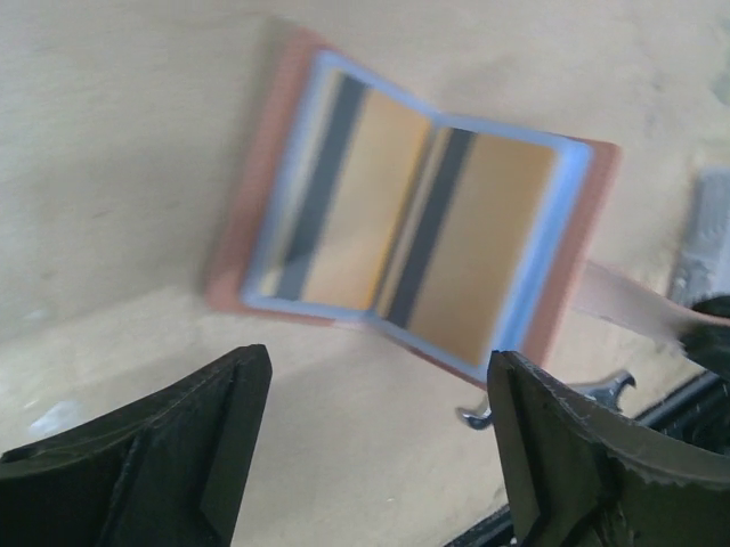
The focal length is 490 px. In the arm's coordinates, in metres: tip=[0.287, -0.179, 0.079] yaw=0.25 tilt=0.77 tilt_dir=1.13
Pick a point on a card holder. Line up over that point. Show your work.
Card holder: at (236, 228)
Spot straight below the gripper: (295, 296)
Gap right in the picture ~ -0.022 m
Gap up in the picture ~ 0.031 m
Picture right, in the arm's axes = (cos(yaw), sin(yaw)) = (cos(0.25), sin(0.25)) = (0.969, 0.247)
Picture up, in the arm's axes = (-sin(yaw), cos(yaw)) = (-0.247, 0.969)
Move = gap right * picture right + gap up * picture up = -0.022 * (0.969, 0.247) + 0.031 * (-0.247, 0.969) = (-0.029, 0.025) m
New position = tip + move = (0.287, -0.179) + (-0.029, 0.025) = (0.258, -0.154) m
Length of the move = sqrt((-0.029)**2 + 0.025**2) = 0.038 m
Already lined up (within 0.02 m)? 0.038 >= 0.02, so no
